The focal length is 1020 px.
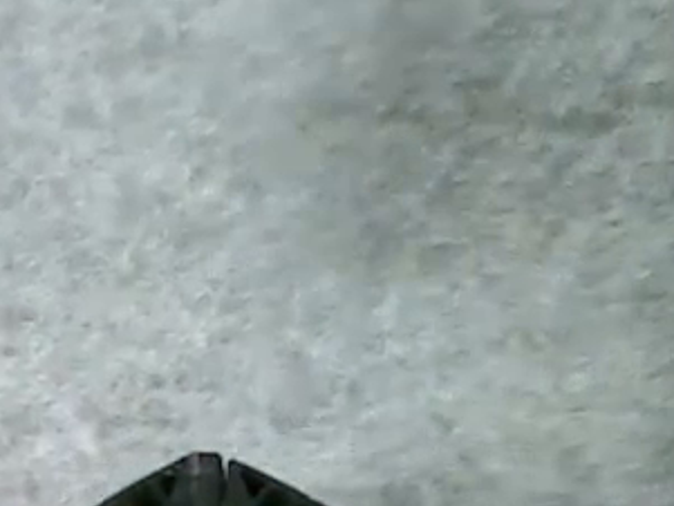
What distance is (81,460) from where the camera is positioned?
0.550 feet

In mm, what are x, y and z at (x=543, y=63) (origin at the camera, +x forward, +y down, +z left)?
(158, -28, -31)

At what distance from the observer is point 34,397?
16.4 centimetres

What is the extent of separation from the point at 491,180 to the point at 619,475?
2.23 inches

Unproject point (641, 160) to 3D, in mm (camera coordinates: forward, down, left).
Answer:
(163, -14, -47)

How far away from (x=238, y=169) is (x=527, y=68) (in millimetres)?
46

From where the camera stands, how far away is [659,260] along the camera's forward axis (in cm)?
16.7

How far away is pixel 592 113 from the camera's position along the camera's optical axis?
0.526 ft

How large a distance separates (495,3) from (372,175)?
0.101 ft

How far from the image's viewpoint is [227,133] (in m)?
0.16

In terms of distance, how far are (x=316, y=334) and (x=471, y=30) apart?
53mm

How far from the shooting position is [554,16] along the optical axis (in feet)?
0.51

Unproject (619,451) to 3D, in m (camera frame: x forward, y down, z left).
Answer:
(0.175, 0.034, -0.047)

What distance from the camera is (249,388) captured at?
0.547 ft

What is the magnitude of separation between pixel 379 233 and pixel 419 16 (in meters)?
0.03

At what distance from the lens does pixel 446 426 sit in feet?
0.56

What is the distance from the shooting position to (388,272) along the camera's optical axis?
6.45 inches

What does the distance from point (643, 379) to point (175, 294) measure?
0.08 metres
